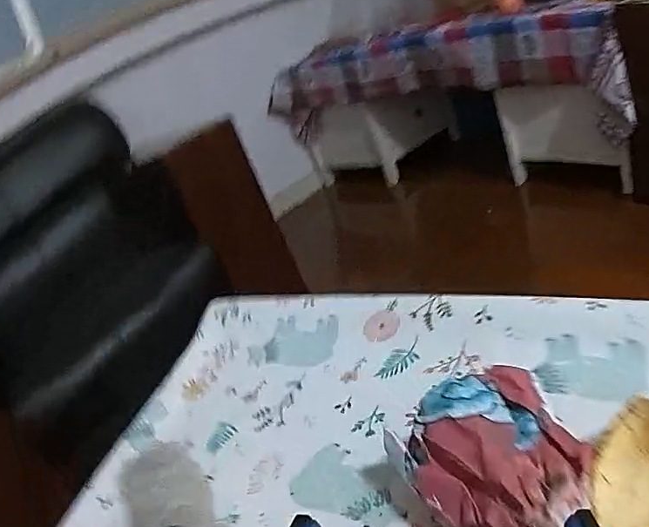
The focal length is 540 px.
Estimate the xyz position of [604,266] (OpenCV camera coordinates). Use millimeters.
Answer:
(608, -12, 1074)

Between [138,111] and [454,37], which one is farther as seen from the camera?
[138,111]

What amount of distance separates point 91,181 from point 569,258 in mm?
1268

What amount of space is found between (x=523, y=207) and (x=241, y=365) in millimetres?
1269

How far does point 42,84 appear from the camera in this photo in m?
1.460

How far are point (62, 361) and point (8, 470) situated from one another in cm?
24.5

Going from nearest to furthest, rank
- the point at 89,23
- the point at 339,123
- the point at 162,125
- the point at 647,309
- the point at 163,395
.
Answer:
the point at 647,309 → the point at 163,395 → the point at 89,23 → the point at 162,125 → the point at 339,123

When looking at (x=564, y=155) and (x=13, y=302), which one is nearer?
(x=13, y=302)

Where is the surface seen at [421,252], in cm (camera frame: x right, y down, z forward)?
(25.9, -3.2, 144.5)

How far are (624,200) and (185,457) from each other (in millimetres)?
1341

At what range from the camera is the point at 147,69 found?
1.703 metres

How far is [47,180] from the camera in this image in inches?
53.00

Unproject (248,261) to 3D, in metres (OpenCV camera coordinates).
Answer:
(-0.168, -0.008, 1.191)

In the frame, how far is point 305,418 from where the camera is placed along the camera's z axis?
284 mm

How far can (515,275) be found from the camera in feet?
3.884

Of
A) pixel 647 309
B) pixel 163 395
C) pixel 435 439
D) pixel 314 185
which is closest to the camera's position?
pixel 435 439

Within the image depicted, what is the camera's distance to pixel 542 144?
1442 millimetres

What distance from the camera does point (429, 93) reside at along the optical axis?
1.983 m

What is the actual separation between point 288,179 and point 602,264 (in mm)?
1354

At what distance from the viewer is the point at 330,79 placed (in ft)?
5.974

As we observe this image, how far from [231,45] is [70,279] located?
1.051 m

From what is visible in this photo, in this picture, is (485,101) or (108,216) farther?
(485,101)

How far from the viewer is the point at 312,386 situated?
30.4 cm
